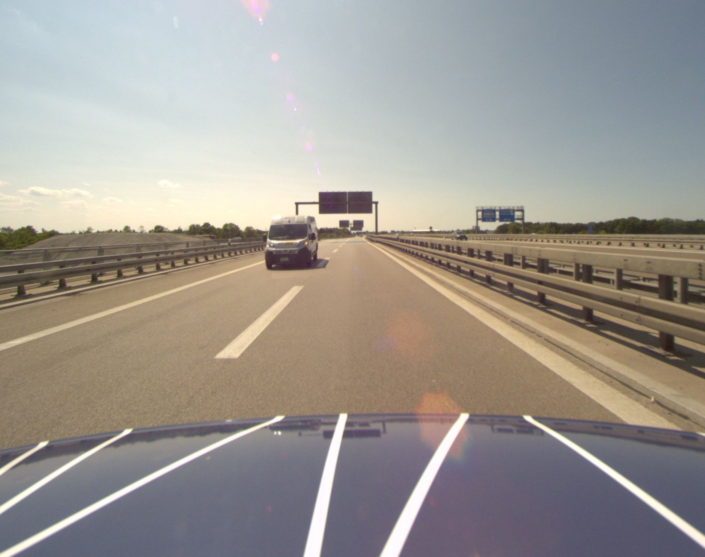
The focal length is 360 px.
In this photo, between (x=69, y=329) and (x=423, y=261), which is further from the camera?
(x=423, y=261)

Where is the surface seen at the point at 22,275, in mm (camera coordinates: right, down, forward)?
(-8708, -99, 9263)

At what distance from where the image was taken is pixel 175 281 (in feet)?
44.2

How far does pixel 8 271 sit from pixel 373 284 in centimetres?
963

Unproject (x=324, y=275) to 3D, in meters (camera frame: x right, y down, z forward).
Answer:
(-1.12, -0.17, 13.91)

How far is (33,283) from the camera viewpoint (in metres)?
9.41

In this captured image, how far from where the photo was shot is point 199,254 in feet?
63.7

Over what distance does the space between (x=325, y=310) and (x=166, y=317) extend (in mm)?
3344

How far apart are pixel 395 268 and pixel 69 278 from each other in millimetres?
11533

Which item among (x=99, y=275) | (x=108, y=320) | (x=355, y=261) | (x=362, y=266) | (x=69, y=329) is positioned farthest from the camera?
(x=355, y=261)

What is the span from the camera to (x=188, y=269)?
674 inches

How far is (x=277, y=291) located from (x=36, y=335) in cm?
532

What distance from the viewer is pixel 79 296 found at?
10.3 meters

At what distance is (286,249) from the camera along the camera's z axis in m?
15.6

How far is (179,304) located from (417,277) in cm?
755

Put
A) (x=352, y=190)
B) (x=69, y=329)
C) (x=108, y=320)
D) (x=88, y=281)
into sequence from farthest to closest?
(x=352, y=190), (x=88, y=281), (x=108, y=320), (x=69, y=329)

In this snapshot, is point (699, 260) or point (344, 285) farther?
point (699, 260)

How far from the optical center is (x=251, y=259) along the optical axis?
23724 mm

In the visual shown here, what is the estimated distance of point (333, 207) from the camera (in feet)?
216

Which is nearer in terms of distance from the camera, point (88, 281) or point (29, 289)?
point (29, 289)

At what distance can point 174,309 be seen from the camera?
833cm

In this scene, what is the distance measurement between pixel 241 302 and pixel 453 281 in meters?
6.16

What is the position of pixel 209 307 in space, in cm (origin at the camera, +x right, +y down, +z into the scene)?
(-338, 65, 850)
